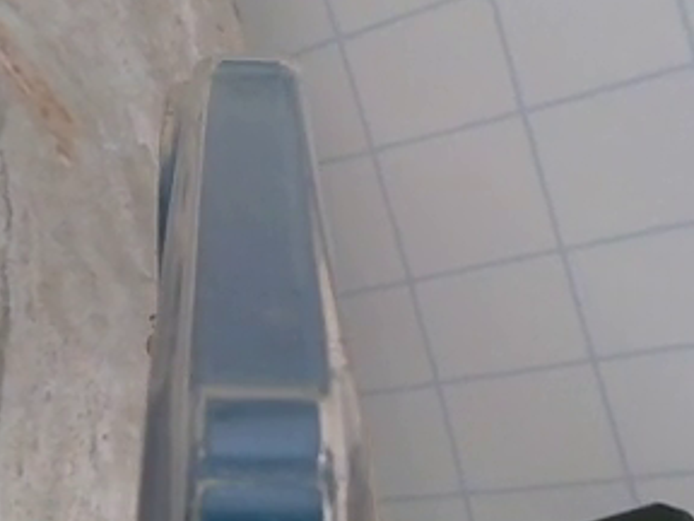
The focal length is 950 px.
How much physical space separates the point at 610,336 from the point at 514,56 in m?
0.16

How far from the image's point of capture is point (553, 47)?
0.51m

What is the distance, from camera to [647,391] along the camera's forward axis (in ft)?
1.76

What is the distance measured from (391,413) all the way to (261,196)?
20.53 inches

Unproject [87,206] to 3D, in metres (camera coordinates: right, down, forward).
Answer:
(-0.096, -0.020, 0.340)

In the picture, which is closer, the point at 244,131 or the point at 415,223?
the point at 244,131

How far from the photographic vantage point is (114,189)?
35.7cm

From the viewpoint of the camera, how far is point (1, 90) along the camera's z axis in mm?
309

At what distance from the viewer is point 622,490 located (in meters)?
0.55

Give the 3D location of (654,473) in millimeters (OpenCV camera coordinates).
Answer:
(167, 118, 546)

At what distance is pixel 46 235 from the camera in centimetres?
31.6

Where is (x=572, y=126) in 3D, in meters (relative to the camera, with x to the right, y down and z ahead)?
(0.117, -0.070, 0.518)

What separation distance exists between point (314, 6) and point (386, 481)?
0.29m

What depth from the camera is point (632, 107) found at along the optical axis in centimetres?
50.7

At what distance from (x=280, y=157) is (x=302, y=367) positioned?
0.03 metres

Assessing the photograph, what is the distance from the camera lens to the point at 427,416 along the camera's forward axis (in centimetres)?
58.4

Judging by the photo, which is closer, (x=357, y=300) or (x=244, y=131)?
(x=244, y=131)

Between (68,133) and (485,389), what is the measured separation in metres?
0.32

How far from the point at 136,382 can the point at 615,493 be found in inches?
12.70

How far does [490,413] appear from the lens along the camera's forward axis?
569 millimetres
